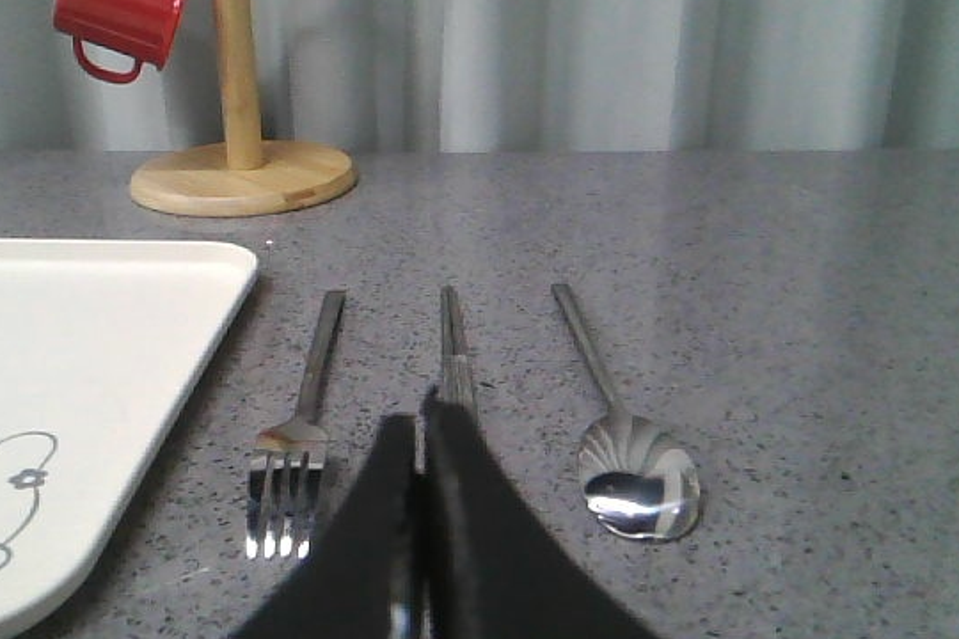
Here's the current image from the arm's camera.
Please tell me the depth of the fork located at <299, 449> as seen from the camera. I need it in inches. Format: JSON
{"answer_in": 10.8}
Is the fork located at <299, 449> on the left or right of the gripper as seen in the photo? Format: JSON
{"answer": "left"}
